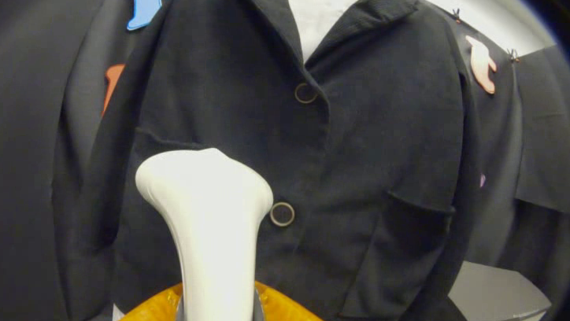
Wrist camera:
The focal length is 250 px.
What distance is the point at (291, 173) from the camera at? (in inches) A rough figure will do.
9

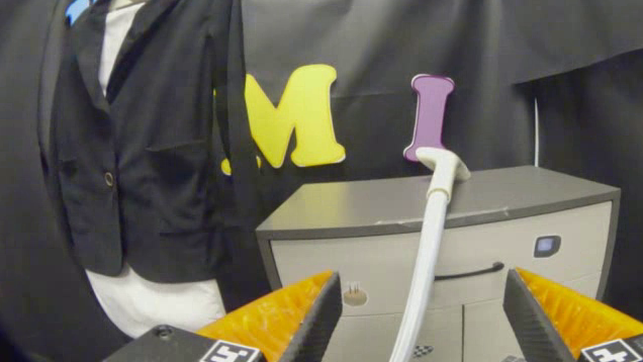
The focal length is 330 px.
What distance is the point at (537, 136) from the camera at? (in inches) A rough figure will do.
33

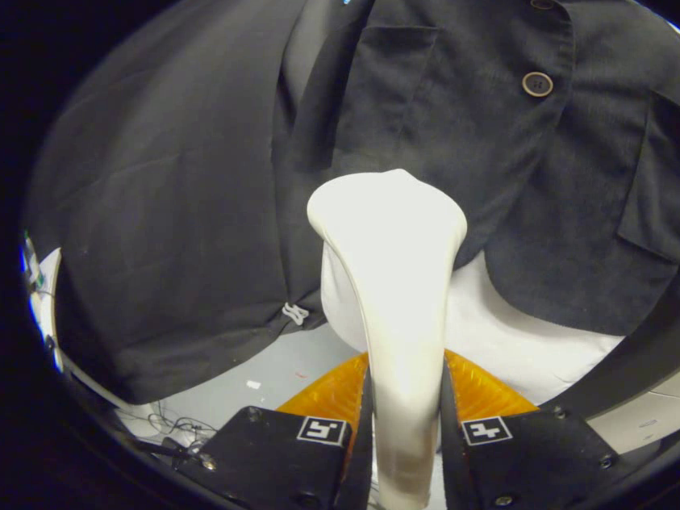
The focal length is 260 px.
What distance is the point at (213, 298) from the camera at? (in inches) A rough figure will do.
37

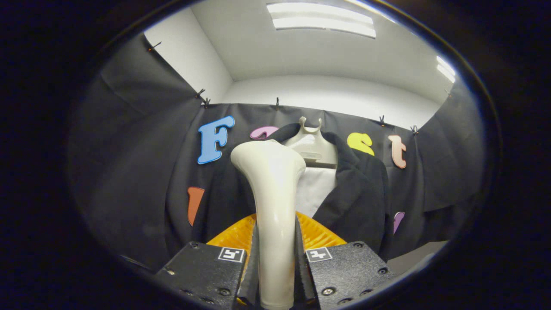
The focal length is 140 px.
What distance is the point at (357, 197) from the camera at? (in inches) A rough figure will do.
8

